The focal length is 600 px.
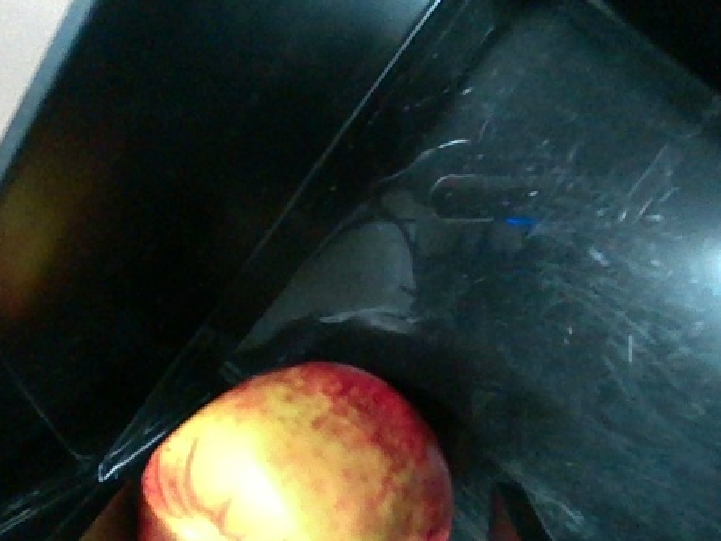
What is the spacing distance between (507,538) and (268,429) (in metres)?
0.059

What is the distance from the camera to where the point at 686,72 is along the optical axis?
150 mm

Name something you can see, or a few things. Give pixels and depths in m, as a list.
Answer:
- red-and-yellow streaked apple [299,504]: 0.117 m

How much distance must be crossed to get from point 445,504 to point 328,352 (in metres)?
0.062

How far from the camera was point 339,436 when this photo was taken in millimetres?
128

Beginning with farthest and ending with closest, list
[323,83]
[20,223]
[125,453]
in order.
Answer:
[125,453] → [323,83] → [20,223]

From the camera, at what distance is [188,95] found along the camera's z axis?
108mm

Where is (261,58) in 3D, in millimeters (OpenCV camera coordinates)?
(-19, -41, 119)

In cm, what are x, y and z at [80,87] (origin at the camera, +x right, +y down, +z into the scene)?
(-4.1, -2.6, 8.7)

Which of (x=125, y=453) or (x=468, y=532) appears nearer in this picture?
(x=468, y=532)

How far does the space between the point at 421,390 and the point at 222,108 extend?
10.0 cm

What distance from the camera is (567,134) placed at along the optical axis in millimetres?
159

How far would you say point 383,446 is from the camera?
130 millimetres

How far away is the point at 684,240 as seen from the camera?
154mm

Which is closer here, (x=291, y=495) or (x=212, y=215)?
(x=291, y=495)

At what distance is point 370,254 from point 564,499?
90mm

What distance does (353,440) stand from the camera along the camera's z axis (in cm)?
12.8

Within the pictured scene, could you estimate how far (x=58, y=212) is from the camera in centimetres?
10.2
